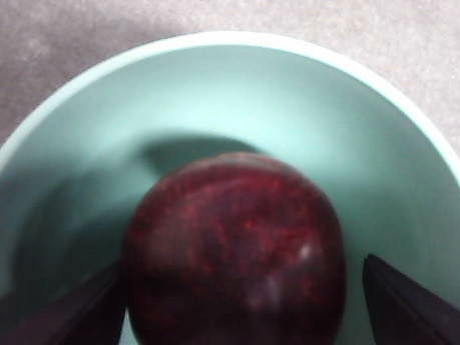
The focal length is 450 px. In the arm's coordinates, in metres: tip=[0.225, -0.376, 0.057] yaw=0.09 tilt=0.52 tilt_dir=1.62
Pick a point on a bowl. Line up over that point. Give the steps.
Bowl: at (219, 86)
Where the gripper would land: (251, 270)
Offset right in the image: about -0.008 m
Offset up in the image: about 0.052 m
Image right, in the arm's axes = (cos(yaw), sin(yaw)) = (cos(0.09), sin(0.09)) = (0.996, 0.090)
Image up, in the arm's axes = (-sin(yaw), cos(yaw)) = (-0.090, 0.996)
Move = offset right * image right + offset up * image up = -0.008 * (0.996, 0.090) + 0.052 * (-0.090, 0.996) = (-0.013, 0.051) m
Goal = tip + move = (0.225, -0.376) + (-0.013, 0.051) = (0.212, -0.325) m
Distance to move = sqrt((-0.013)^2 + 0.051^2) = 0.053 m
Lined up before moving (within 0.02 m)? 0.053 >= 0.02, so no
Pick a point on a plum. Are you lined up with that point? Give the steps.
Plum: at (233, 273)
Where the gripper would land: (251, 270)
Offset right in the image: about -0.005 m
Offset up in the image: about 0.001 m
Image right, in the arm's axes = (cos(yaw), sin(yaw)) = (cos(0.09), sin(0.09)) = (0.996, 0.090)
Image up, in the arm's axes = (-sin(yaw), cos(yaw)) = (-0.090, 0.996)
Move = offset right * image right + offset up * image up = -0.005 * (0.996, 0.090) + 0.001 * (-0.090, 0.996) = (-0.005, 0.001) m
Goal = tip + move = (0.225, -0.376) + (-0.005, 0.001) = (0.220, -0.375) m
Distance to move = sqrt((-0.005)^2 + 0.001^2) = 0.005 m
Lined up (within 0.02 m)? 0.005 < 0.02, so yes
